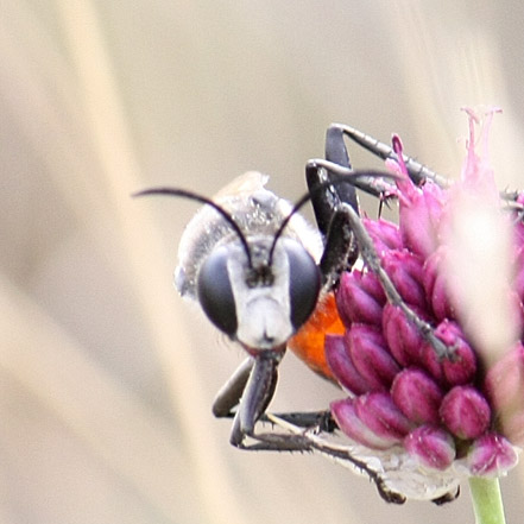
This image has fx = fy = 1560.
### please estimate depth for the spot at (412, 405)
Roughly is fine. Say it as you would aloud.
seven centimetres

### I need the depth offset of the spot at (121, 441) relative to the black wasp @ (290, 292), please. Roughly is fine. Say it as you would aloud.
three centimetres

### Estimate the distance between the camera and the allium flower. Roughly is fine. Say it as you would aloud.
seven centimetres

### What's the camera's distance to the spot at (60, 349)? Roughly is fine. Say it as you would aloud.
eleven centimetres

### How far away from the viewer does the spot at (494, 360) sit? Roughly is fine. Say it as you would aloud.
seven centimetres

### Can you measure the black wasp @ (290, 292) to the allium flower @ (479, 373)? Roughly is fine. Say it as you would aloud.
one centimetre

